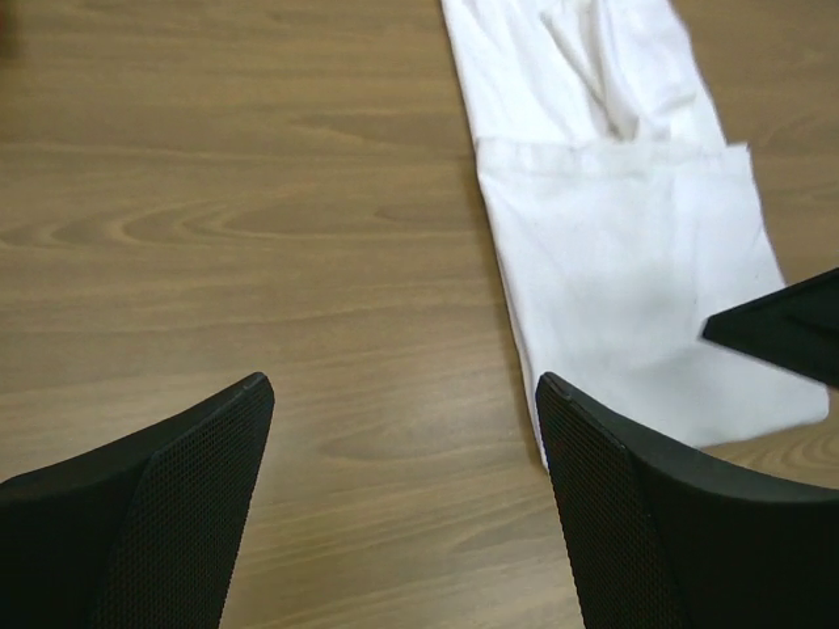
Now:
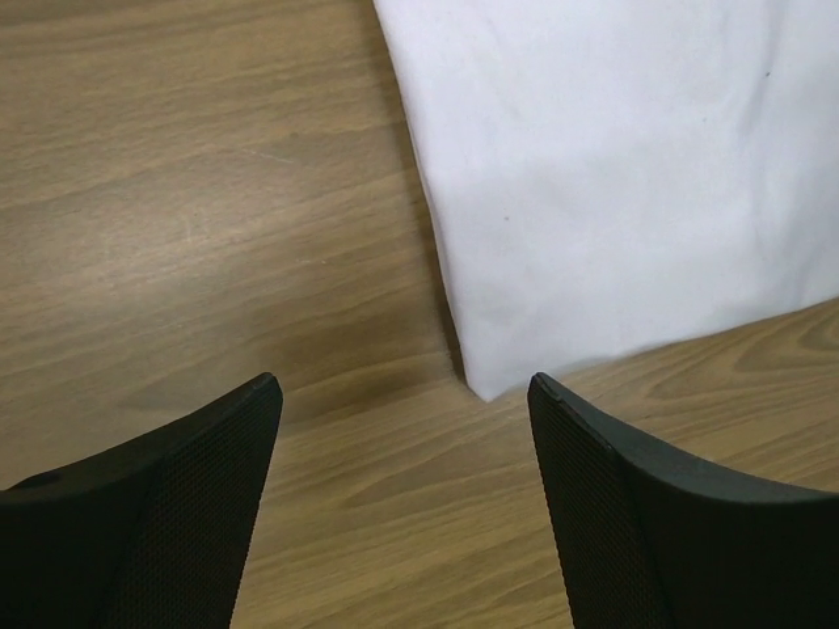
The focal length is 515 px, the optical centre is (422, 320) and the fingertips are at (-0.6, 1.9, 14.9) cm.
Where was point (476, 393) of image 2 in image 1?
[549, 468]
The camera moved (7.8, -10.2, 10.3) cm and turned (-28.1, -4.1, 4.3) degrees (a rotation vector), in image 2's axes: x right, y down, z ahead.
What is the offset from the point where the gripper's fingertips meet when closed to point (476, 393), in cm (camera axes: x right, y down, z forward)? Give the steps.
Match in image 1: (549, 468)
Lens distortion: small
With the camera's turn undone = (549, 468) rotated by (28.1, 4.1, -4.3) degrees = (589, 199)
Shift in y = 199 - 393 = -194 px
Pixels from centre = 199 - 320 = -121 px
Depth = (focal length * move down - pixels from centre * move ahead) / shift = (515 * (-10.2) - (-121) * 10.3) / (-194) = (-5253 - (-1246.3)) / (-194) = -4006.7 / (-194) = 20.7 cm
Right of the camera = (x - centre x) * depth / focal length = (476 - 422) * 20.7 / 515 = 2.2 cm
Down from the camera = (y - centre y) * depth / focal length = (393 - 320) * 20.7 / 515 = 2.9 cm
Offset = (right, down, depth) - fingertips = (2.2, 2.9, 20.7) - (-0.6, 1.9, 14.9) = (2.8, 1.0, 5.8) cm
Would closing now pinch that exact spot? no
